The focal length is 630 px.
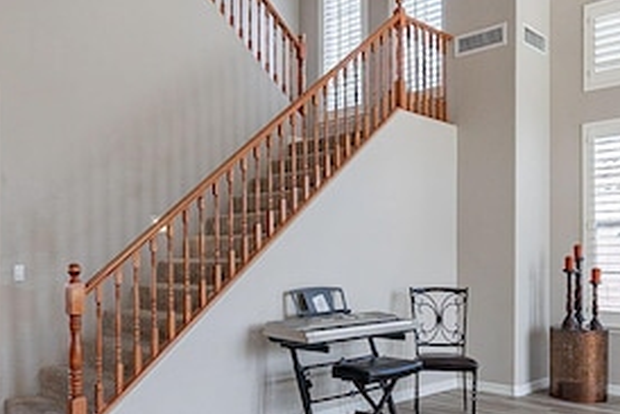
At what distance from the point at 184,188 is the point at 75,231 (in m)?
1.13

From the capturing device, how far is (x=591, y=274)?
225 inches

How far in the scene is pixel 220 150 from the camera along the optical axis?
234 inches

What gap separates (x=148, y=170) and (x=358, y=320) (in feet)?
7.23

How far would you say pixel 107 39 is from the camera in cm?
508

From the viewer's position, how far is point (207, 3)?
5.94 m

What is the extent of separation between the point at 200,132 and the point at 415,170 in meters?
1.97

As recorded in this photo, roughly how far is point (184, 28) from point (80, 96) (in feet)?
4.16

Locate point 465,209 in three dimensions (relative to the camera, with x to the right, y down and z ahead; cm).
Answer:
(146, 5, 620)

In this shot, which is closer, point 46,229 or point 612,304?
point 46,229

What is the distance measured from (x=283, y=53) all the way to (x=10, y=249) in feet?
12.0

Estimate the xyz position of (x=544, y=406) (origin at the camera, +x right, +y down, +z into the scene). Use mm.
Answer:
(1950, 1687, 5338)

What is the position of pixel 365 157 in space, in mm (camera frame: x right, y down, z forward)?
(441, -393, 5362)

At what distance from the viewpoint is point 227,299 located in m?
4.20

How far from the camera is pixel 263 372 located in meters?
4.39

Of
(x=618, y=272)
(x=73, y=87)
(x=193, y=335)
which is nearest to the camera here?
(x=193, y=335)

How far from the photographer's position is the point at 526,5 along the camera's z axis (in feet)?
20.1

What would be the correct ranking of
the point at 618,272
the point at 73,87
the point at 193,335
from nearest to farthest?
the point at 193,335 → the point at 73,87 → the point at 618,272

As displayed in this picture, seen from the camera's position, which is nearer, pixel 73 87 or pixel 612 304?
pixel 73 87

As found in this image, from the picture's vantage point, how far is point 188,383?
395 centimetres

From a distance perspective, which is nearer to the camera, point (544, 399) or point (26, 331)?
point (26, 331)

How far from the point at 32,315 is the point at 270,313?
177 centimetres

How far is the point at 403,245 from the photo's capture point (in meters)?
5.66
